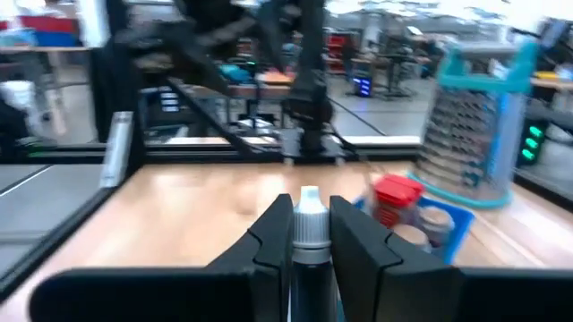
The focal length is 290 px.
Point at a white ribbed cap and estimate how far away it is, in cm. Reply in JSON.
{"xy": [311, 233], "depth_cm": 9.4}
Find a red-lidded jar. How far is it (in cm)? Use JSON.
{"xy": [398, 191], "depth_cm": 31.1}
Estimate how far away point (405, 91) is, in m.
5.20
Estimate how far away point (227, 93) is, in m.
0.26
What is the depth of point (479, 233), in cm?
38.7
